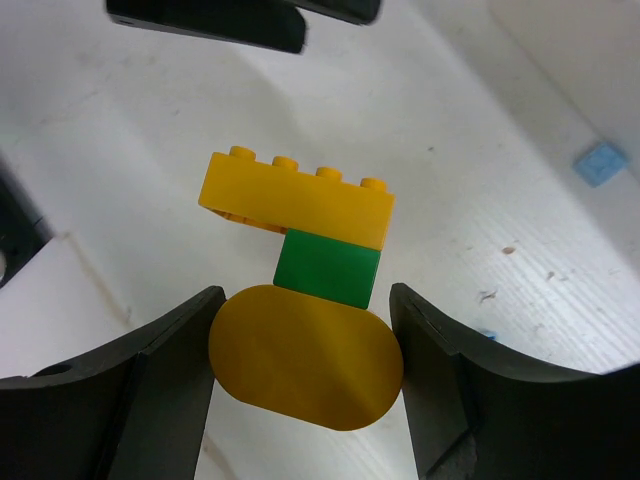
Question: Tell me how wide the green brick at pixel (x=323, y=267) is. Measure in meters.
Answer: ~0.018 meters.

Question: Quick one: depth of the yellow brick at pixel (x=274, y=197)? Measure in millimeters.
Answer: ~129 millimeters.

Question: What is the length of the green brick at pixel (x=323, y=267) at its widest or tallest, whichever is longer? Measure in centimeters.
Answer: ~3.0 centimeters.

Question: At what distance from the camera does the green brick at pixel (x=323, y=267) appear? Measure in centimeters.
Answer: ~12.4 centimeters.

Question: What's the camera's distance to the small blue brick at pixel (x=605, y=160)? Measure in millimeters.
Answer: ~199 millimeters.

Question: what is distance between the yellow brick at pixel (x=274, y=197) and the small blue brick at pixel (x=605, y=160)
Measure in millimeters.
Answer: ~177 millimeters.

